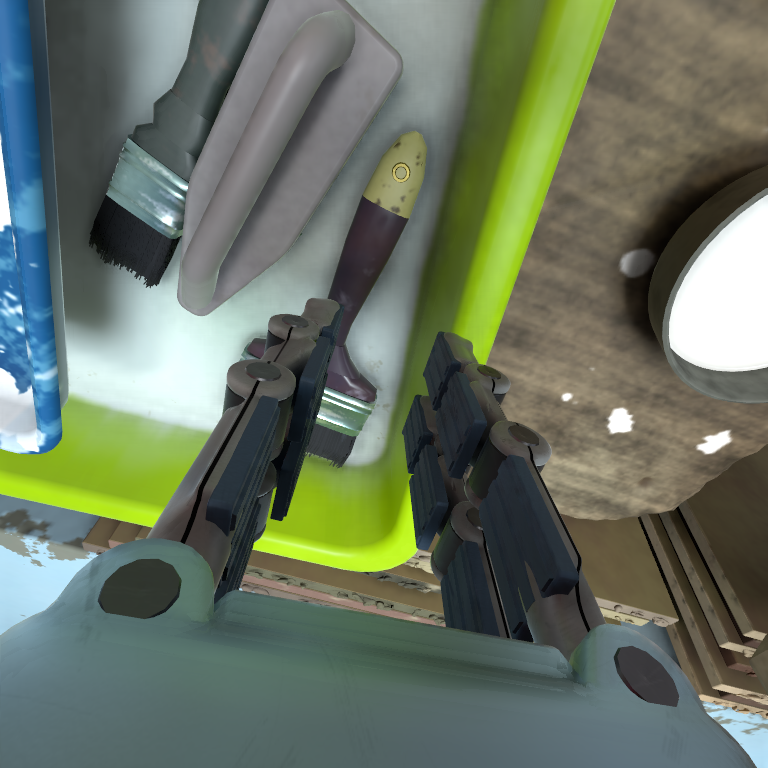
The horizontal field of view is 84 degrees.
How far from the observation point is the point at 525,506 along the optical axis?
83 millimetres

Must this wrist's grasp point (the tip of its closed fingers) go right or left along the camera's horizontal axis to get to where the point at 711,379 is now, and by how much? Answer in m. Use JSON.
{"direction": "right", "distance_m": 0.189}

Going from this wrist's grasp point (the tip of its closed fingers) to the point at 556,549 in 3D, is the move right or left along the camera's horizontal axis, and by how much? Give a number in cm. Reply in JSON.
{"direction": "right", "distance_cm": 3.2}

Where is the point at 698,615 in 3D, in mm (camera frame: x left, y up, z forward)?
(-321, -236, 433)

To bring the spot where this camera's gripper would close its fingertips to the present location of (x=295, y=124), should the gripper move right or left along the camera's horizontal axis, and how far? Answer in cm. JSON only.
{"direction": "left", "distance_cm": 2.9}

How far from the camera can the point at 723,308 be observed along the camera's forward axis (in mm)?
227

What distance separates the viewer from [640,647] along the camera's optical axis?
5.8 cm

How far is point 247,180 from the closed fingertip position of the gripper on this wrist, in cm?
9.6

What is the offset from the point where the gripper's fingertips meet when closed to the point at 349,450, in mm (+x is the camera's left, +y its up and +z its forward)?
(22, -43, 160)

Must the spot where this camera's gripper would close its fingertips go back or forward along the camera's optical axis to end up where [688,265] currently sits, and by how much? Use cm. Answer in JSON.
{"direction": "forward", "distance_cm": 4.5}

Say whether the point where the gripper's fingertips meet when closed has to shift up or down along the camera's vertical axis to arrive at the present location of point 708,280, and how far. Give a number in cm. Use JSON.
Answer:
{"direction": "up", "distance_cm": 5.9}

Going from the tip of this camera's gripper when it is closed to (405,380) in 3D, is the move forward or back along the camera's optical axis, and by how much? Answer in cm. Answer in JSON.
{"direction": "forward", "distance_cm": 13.0}

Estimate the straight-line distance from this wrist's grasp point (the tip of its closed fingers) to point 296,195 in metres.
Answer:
0.110

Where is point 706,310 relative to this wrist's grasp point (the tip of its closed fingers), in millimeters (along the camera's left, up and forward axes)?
(-177, 45, 80)

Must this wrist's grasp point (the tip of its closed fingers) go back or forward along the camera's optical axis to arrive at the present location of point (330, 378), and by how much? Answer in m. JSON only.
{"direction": "forward", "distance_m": 0.124}

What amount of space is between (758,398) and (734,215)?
4.30 inches

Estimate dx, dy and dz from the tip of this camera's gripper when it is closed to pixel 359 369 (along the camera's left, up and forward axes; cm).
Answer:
(1.3, 1.5, 13.9)

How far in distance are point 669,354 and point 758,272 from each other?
0.196 feet

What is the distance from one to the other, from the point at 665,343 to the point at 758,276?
2.32 inches

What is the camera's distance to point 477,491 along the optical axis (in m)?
0.105
